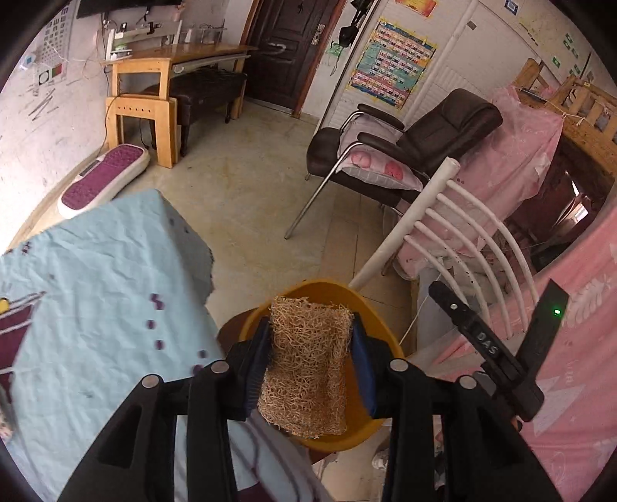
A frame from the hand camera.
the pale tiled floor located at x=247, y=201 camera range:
1.287 m.
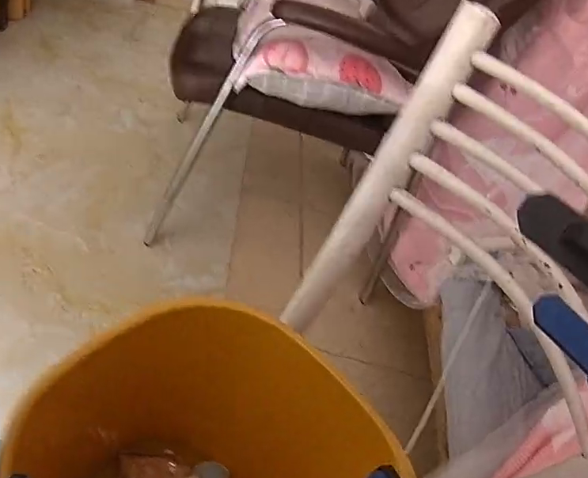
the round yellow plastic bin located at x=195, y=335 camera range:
0.305 m.
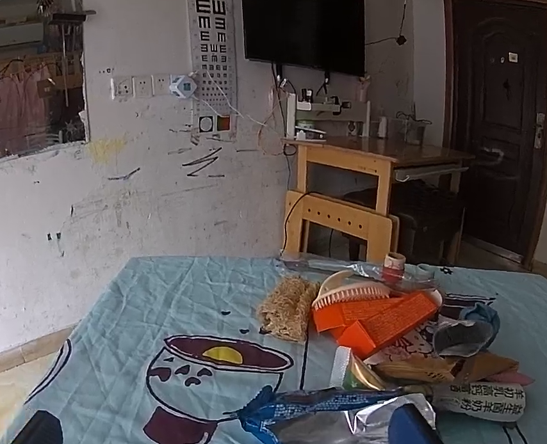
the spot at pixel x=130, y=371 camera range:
0.271 m.
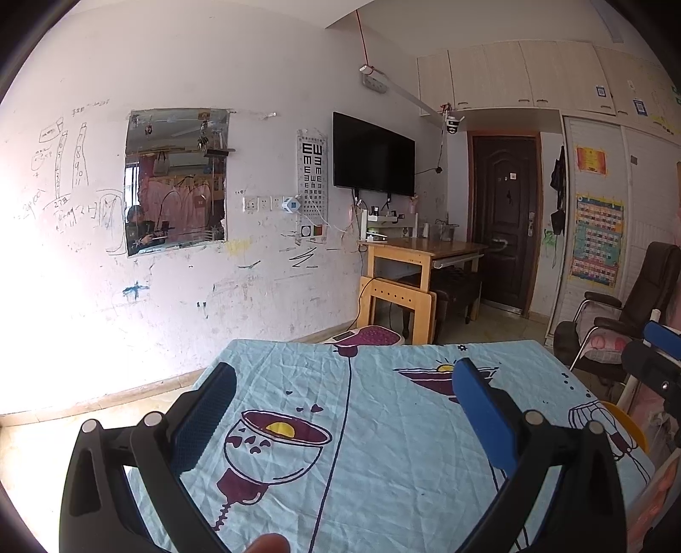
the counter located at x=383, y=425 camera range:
0.259 m.
